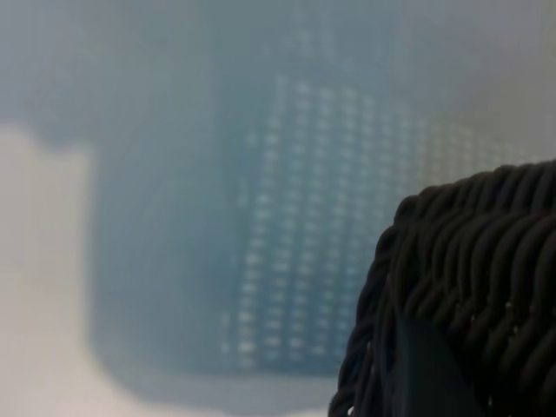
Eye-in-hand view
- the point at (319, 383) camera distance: 8.3 in.
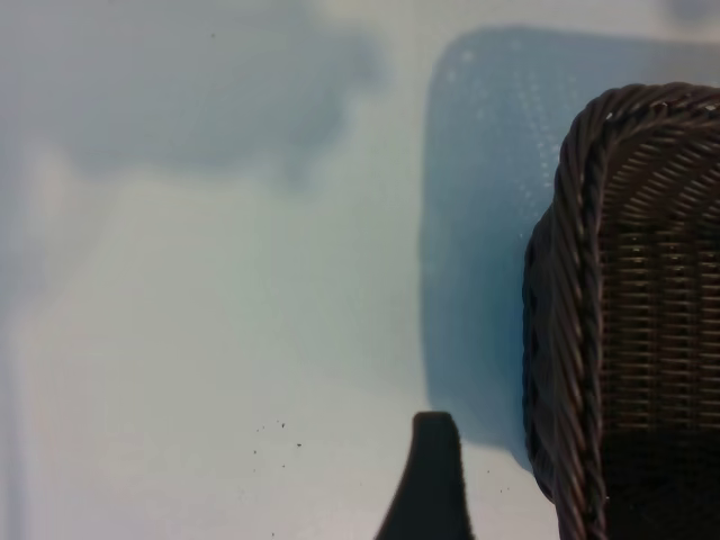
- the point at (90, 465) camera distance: 9.5 in.
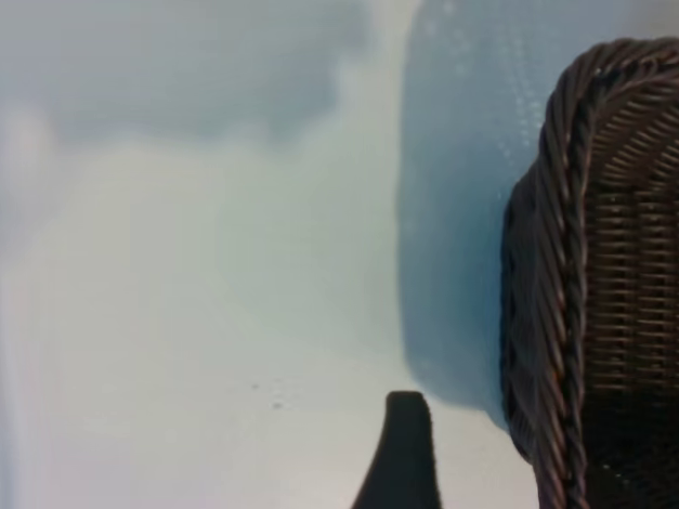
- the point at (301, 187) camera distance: 9.8 in.
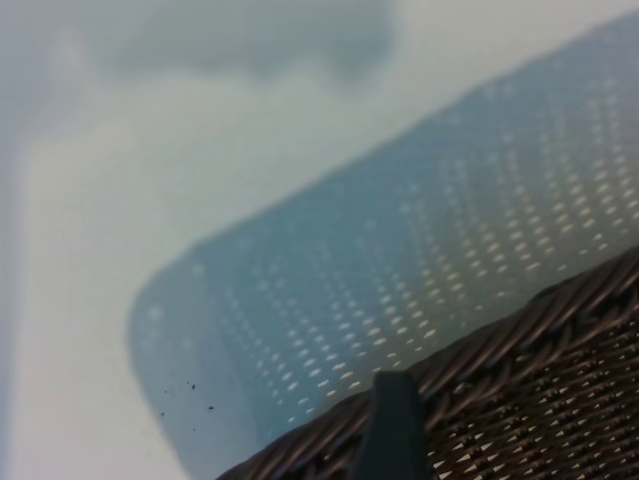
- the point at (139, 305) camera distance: 8.8 in.
